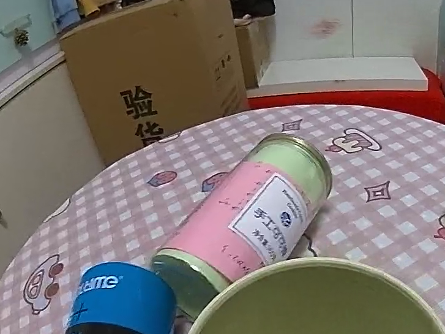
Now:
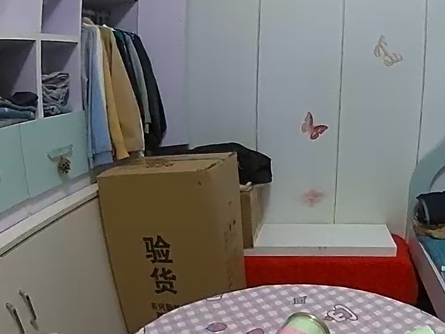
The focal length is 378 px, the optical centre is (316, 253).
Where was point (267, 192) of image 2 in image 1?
[272, 26]
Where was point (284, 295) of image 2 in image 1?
[269, 121]
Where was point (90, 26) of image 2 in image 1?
out of view
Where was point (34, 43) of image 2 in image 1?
out of view
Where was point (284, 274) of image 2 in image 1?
hidden
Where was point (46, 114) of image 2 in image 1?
out of view
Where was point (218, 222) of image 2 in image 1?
[204, 58]
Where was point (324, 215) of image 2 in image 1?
[340, 48]
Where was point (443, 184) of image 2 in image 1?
out of view
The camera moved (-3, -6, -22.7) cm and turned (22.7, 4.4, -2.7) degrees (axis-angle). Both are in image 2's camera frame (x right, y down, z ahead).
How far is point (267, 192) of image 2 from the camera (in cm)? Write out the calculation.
Match in image 1: (272, 26)
Lens distortion: too large to triangulate
Estimated depth ≈ 190.8 cm
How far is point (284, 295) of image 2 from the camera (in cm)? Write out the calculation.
Match in image 1: (269, 121)
Lens distortion: too large to triangulate
Estimated depth ≈ 68.2 cm
